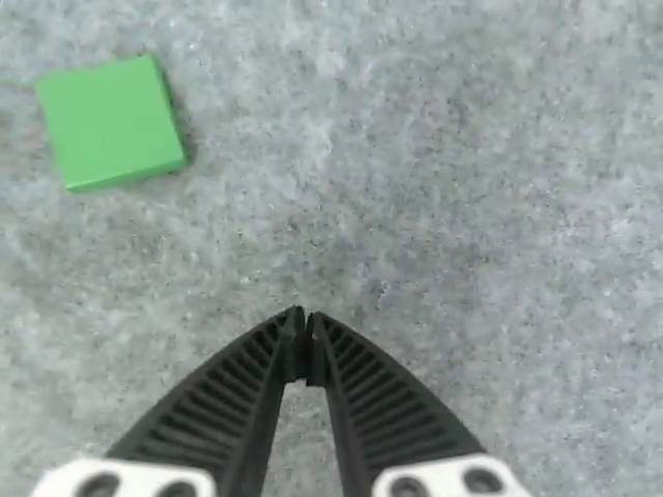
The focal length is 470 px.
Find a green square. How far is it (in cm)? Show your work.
Pixel: (111, 121)
Opposite edges: (49, 137), (172, 108)
Apparent size = √((172 - 49)² + (137 - 108)²) = 126 px
Actual size ≈ 3.6 cm
Depth = focal length × actual size / apparent size = 470 × 3.6 / 126 = 13.4 cm
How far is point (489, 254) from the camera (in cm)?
15.7
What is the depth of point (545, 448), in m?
0.15
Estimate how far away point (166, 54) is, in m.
0.15
